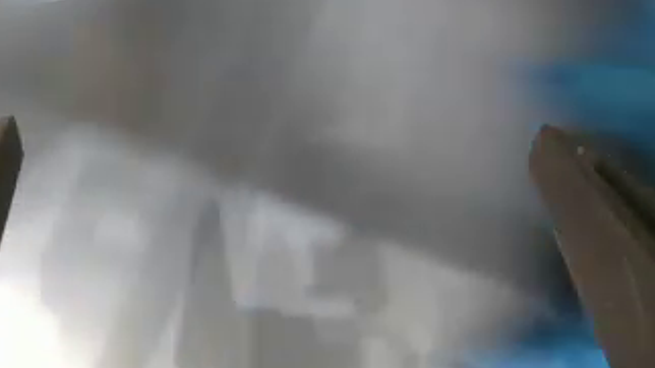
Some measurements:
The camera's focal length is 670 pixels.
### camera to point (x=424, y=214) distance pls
11.8 in

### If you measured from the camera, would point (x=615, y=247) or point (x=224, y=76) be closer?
Point (x=615, y=247)

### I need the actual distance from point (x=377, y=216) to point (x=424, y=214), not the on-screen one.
0.8 in

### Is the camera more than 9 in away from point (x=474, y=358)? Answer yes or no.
Yes

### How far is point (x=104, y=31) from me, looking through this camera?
11.7 in

